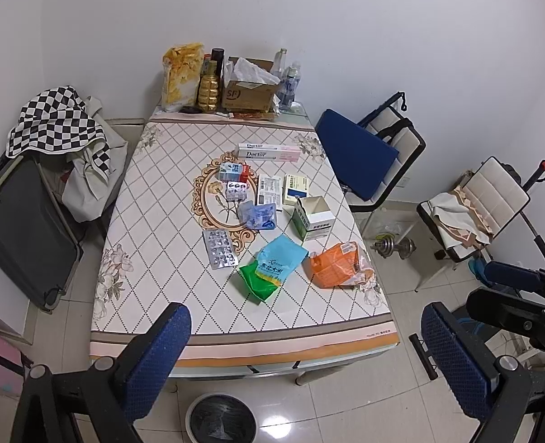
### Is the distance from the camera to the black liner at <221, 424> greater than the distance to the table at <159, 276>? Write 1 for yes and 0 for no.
1

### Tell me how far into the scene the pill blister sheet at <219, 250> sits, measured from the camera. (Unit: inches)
25.3

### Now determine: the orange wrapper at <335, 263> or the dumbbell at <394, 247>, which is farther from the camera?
dumbbell

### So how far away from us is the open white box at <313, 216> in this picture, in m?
0.672

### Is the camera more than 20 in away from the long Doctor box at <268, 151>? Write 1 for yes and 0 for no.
1

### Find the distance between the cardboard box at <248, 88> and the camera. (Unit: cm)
97.1

